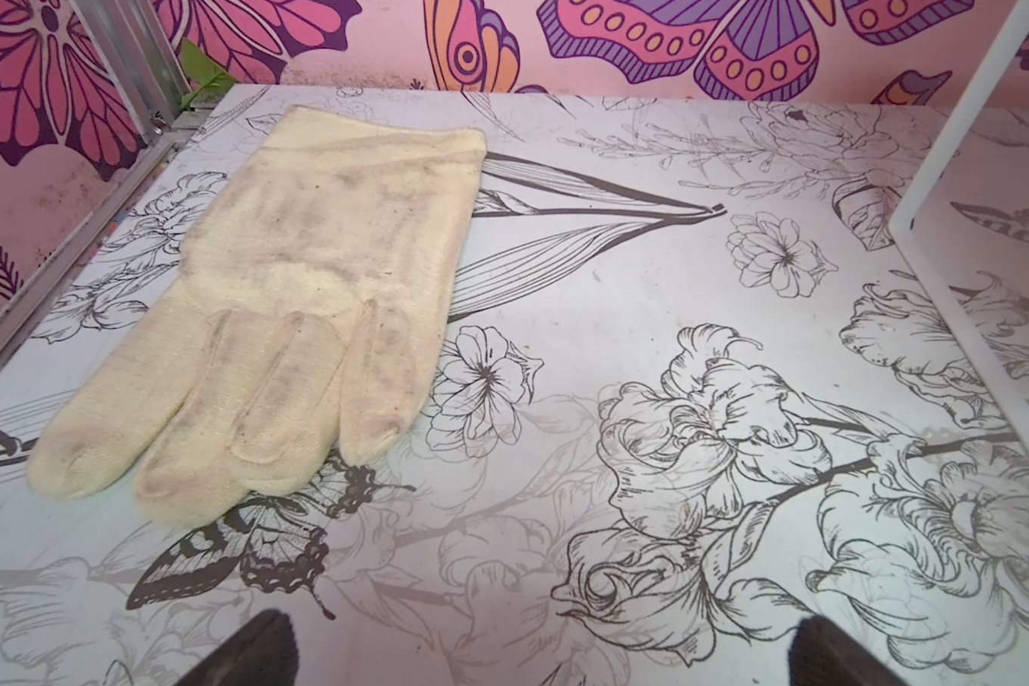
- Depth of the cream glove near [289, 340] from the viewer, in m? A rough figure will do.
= 0.21
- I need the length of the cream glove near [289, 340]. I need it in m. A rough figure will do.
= 0.25
